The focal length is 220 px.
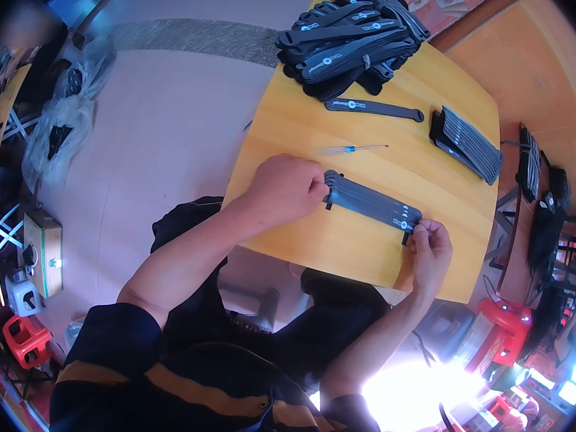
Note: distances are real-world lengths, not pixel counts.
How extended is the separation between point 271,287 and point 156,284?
25.56 inches

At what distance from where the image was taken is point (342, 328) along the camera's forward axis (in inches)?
14.30

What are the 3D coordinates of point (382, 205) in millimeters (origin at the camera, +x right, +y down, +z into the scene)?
(156, -18, 345)

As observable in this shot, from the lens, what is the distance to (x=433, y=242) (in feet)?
1.078

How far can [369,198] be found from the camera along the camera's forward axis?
1.125ft

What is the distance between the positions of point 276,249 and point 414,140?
1.044 ft

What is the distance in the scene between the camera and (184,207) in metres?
0.387

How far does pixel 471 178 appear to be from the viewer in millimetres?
381

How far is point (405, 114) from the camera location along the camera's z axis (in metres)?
0.342

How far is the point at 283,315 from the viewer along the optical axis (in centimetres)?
84.2

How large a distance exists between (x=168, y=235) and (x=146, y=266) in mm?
80

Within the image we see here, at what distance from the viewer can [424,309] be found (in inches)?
11.21

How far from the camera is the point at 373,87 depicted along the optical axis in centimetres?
32.0

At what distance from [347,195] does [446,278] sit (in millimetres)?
376

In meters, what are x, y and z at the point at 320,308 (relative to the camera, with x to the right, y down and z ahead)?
(0.063, 0.181, 0.404)

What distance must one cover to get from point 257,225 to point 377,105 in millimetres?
294

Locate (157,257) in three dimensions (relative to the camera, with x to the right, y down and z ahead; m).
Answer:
(-0.175, 0.055, 0.258)
